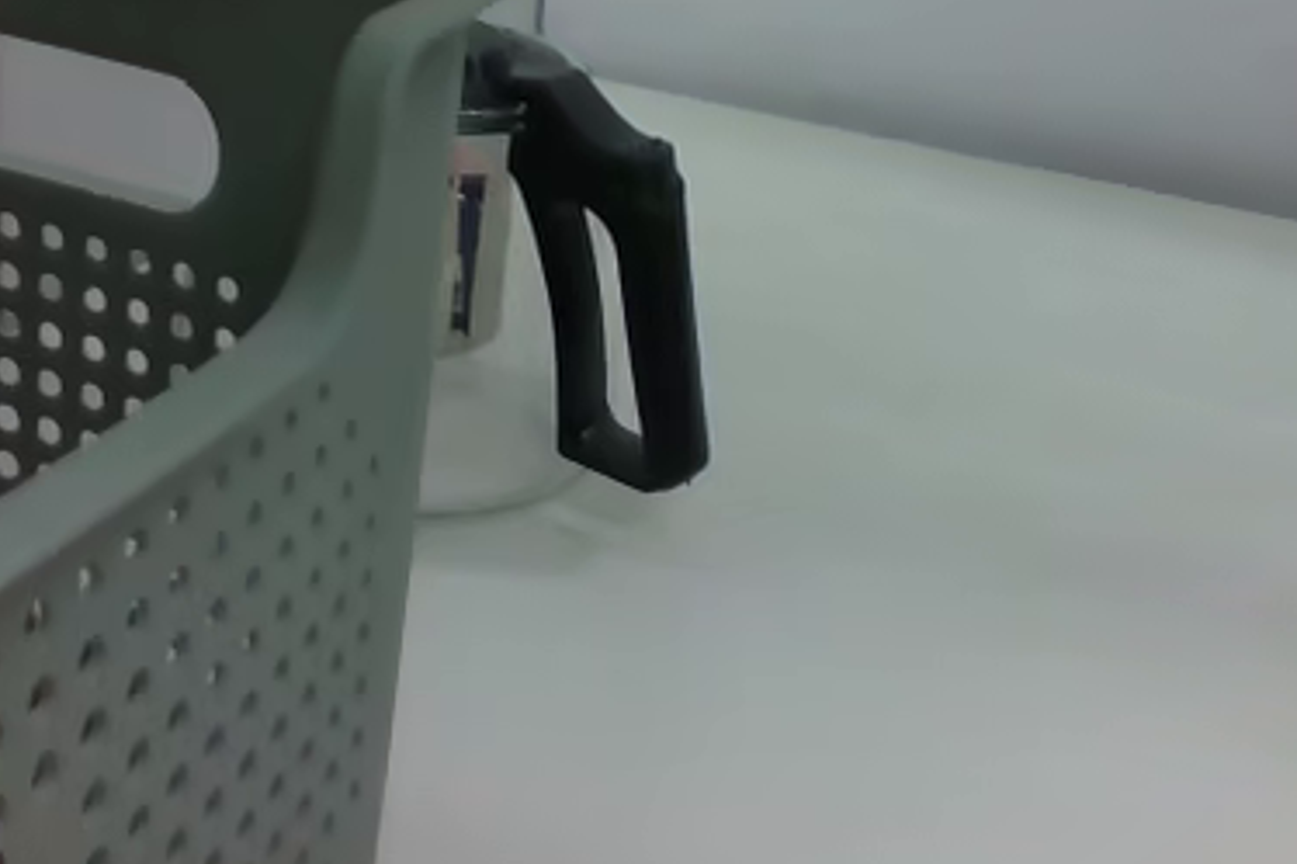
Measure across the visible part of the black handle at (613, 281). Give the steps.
Actual size ≈ 11.4 cm
Endpoints: (563, 57), (660, 490)
Size in pixels = √((660 − 563)² + (490 − 57)²) = 444 px
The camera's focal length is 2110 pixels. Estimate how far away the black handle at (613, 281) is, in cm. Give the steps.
Distance from the camera = focal length × actual size ÷ size in pixels = 2110 × 11.4 ÷ 444 = 54.2 cm
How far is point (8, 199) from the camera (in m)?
0.404
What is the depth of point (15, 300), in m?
0.411
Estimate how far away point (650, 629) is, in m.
0.525
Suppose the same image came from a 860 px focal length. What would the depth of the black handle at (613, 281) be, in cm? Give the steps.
Distance from the camera = focal length × actual size ÷ size in pixels = 860 × 11.4 ÷ 444 = 22.1 cm
